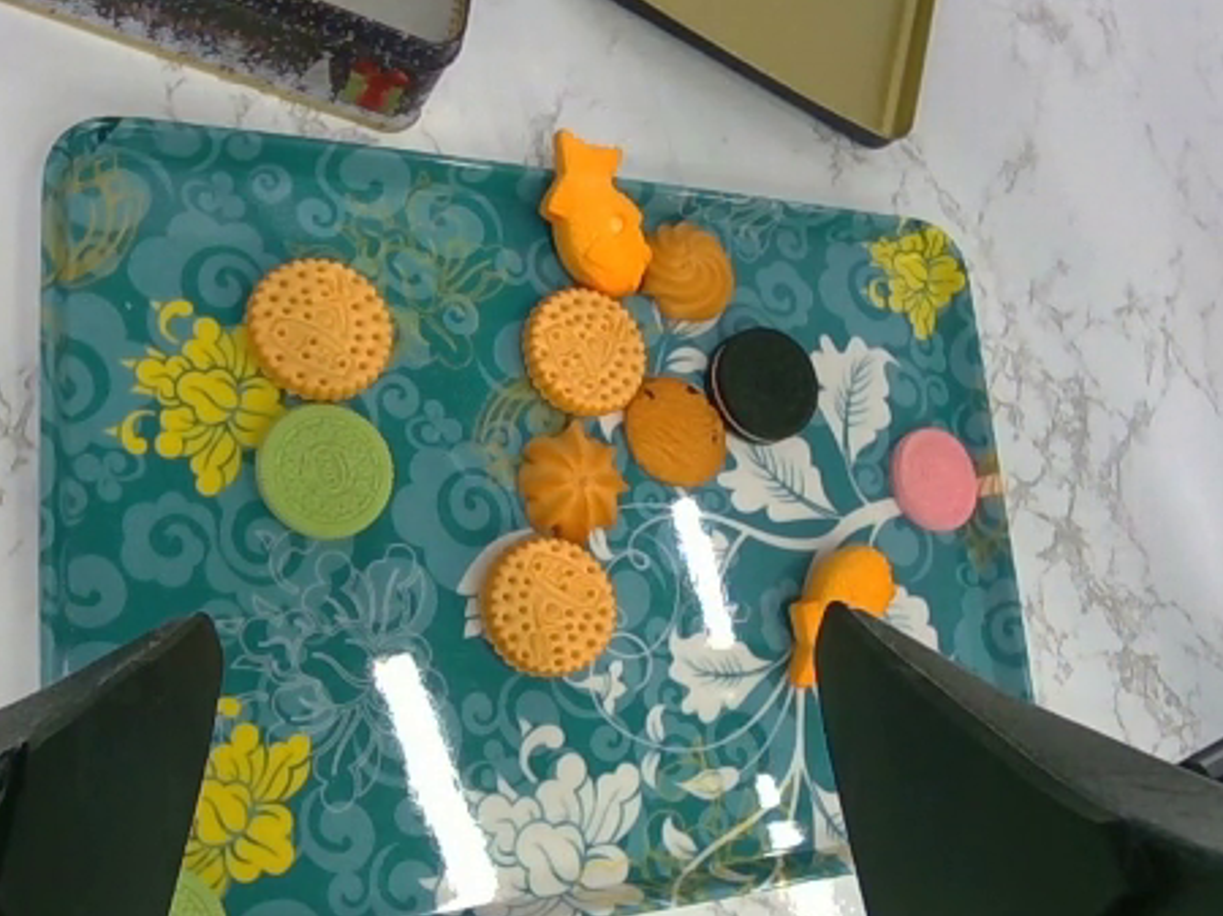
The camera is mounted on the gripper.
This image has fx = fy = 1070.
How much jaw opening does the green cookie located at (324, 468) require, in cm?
I'd say 4.4 centimetres.
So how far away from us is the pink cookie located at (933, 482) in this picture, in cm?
About 44.8 centimetres from the camera.
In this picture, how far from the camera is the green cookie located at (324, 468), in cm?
I'd estimate 34.4 centimetres.
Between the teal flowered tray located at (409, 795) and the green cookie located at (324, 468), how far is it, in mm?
The distance is about 109 millimetres.
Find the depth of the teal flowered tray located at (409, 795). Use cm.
It's roughly 34.4 centimetres from the lens.
